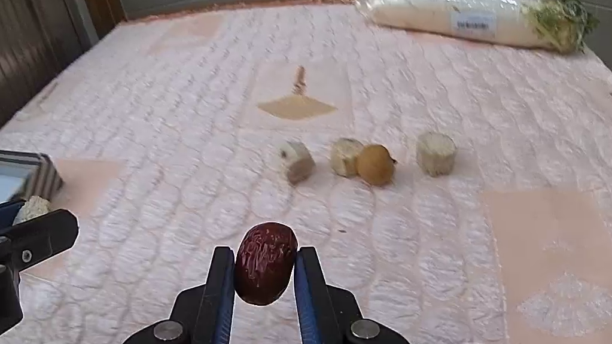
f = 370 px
To guide a person at the camera from the plastic-wrapped white radish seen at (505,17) to the wrinkled dark-red date, do I say go left or right?
=> left
In the camera's view, which way would the wrinkled dark-red date need to slide to line up with the plastic-wrapped white radish: right or left?
=> right
Which wording, closer to or farther from, turns 'the plastic-wrapped white radish is ___ the lens than the wrinkled dark-red date' into a correct statement?
=> farther from
